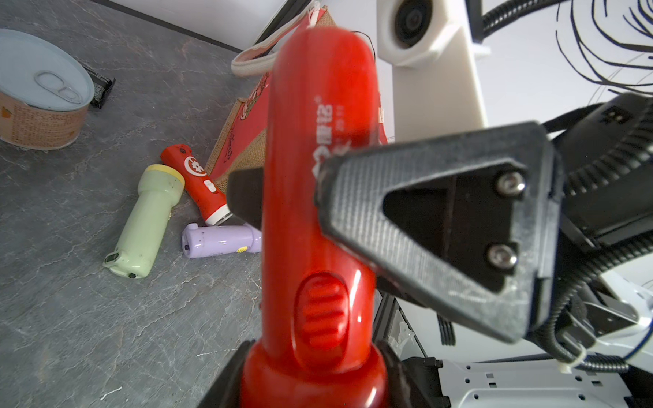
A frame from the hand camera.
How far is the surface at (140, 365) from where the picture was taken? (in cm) Approximately 22.6 cm.
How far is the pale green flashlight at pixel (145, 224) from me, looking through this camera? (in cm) It's 25.1 cm away.
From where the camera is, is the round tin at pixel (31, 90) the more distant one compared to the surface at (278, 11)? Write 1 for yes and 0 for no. 0
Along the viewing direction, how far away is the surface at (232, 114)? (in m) It's roughly 0.486 m from the lens.
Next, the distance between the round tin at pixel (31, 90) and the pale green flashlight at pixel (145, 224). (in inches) Best guess: 5.4 in.
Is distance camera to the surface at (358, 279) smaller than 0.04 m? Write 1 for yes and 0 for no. 0
